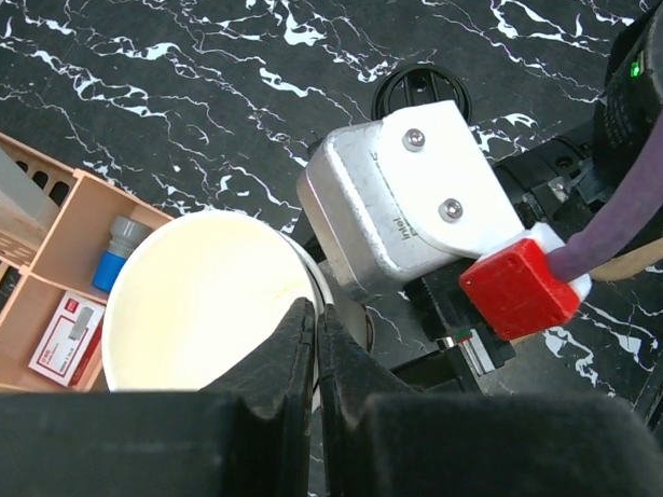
- Is the spot at (x=49, y=134) nearer than 22 cm to the camera or not?
1) No 2) Yes
- 1
- Is the spot at (x=561, y=424) nearer than 1 cm to the camera or not?
1) Yes 2) No
- 2
- Is the spot at (x=49, y=168) nearer than 21 cm to the camera or not?
1) No 2) Yes
- 1
- Is the spot at (x=202, y=349) nearer than 23 cm to the camera or not?
1) Yes 2) No
- 1
- Is the spot at (x=137, y=14) nearer than 30 cm to the camera or not?
1) Yes 2) No
- 2
- Is the spot at (x=643, y=386) nearer than 23 cm to the camera or not?
1) Yes 2) No
- 2
- What's the range from the camera to the spot at (x=243, y=375)?
1) 32 cm 2) 17 cm 3) 8 cm
- 3
- How distant is the spot at (x=643, y=386) from the spot at (x=49, y=134)?
1) 28 cm 2) 58 cm
- 2
